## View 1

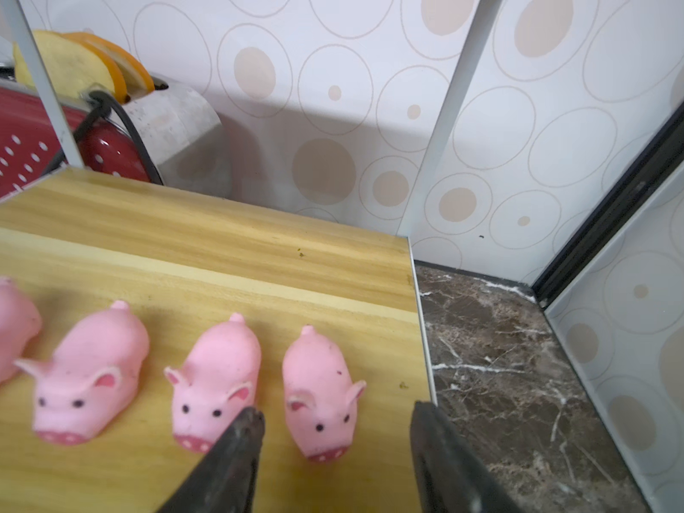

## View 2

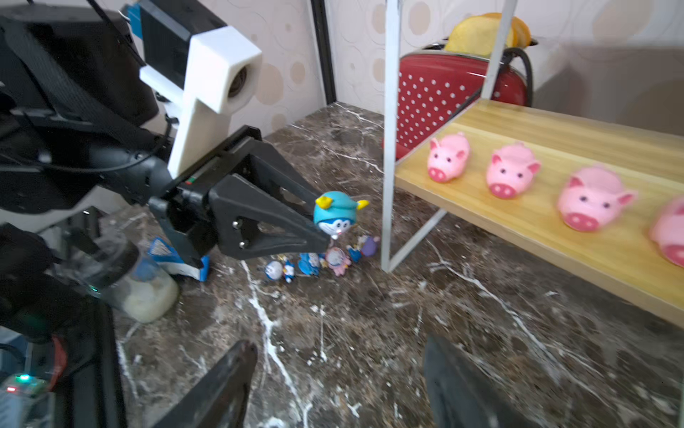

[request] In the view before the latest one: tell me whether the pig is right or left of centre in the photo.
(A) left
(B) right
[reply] (A) left
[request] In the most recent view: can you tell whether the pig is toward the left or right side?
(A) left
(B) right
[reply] (B) right
